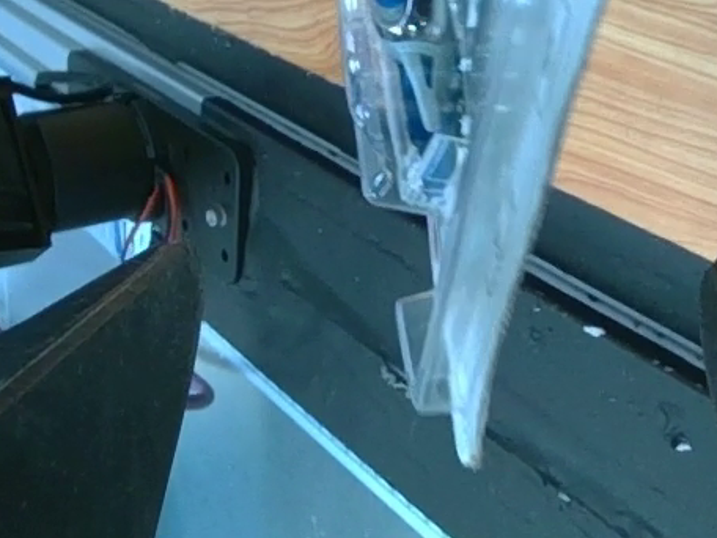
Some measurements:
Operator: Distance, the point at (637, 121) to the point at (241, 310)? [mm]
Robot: 266 millimetres
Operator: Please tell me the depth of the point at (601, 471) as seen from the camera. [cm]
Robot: 33.4 centimetres
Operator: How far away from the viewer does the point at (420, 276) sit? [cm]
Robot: 39.1 centimetres
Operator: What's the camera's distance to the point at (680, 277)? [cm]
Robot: 29.9 centimetres
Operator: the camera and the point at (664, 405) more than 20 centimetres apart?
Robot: yes
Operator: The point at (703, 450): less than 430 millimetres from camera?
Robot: yes
